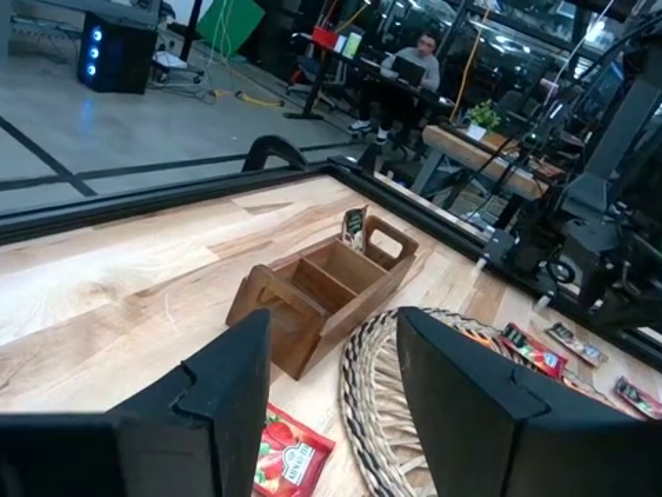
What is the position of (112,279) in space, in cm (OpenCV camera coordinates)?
(-18.0, 2.6, 35.4)

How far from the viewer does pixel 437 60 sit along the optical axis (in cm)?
364.4

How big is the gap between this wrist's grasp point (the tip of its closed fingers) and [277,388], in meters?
0.244

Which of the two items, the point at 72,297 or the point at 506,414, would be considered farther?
the point at 72,297

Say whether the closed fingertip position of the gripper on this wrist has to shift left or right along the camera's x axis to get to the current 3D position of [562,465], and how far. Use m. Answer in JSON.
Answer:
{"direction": "right", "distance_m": 0.025}

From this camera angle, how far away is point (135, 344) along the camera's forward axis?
31.0cm

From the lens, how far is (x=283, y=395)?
331mm

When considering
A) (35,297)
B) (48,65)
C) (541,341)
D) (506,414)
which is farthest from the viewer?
(48,65)

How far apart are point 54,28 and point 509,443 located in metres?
4.176

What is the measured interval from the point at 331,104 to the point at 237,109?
1008 millimetres

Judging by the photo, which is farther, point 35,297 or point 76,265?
point 76,265

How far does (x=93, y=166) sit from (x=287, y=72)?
2.629 meters

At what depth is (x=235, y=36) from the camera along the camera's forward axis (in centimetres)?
376.9

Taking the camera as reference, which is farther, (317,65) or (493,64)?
(317,65)

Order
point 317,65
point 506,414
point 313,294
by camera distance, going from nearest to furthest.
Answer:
point 506,414, point 313,294, point 317,65

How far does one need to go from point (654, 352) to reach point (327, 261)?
51.5 centimetres

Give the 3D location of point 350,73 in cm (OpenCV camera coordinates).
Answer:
(17.1, -160.0, 414.0)

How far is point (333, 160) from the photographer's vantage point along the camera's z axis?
0.845 meters

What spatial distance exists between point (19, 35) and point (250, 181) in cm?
397.8

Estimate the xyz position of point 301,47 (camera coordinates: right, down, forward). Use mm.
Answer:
(-284, -1848, 4118)

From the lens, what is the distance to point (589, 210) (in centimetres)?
64.2

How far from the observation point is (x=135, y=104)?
10.567 feet

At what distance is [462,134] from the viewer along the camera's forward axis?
5.926ft

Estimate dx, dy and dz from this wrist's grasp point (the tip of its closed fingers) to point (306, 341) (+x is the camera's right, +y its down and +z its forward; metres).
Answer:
(-0.021, 0.052, 0.236)

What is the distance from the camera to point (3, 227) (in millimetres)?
330

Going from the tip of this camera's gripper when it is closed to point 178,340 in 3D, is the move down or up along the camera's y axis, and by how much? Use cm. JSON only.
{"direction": "down", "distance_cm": 4.9}

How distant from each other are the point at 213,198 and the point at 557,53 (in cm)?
393.5
